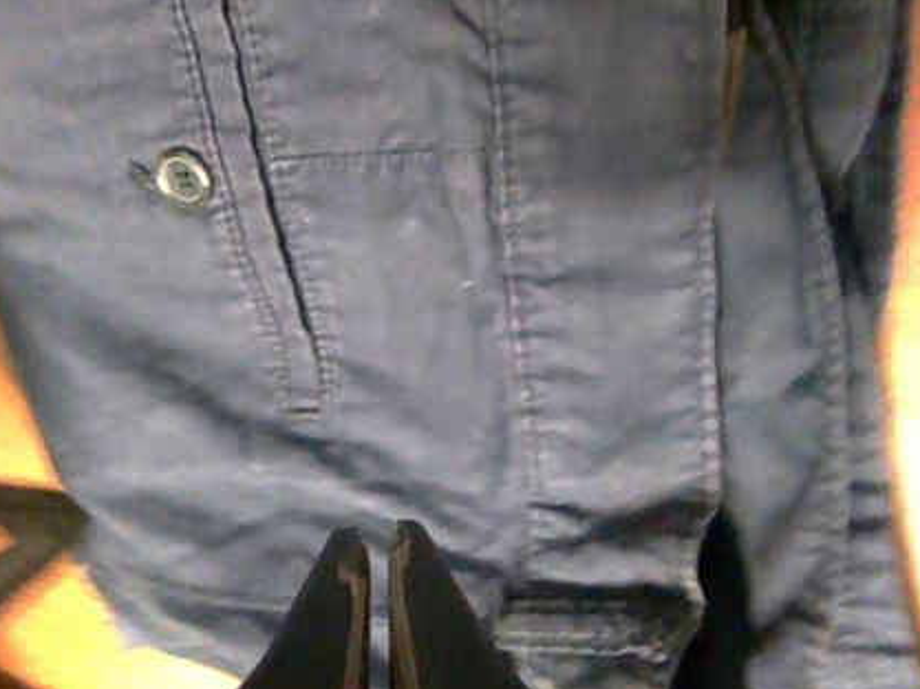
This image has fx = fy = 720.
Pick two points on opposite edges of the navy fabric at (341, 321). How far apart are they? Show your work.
Physical span ≈ 24.1 cm
Opposite edges: (3, 321), (874, 321)
Apparent span = 874 - 3 = 871 px
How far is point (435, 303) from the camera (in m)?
0.173
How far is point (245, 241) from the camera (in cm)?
18.7
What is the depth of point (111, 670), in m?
0.328
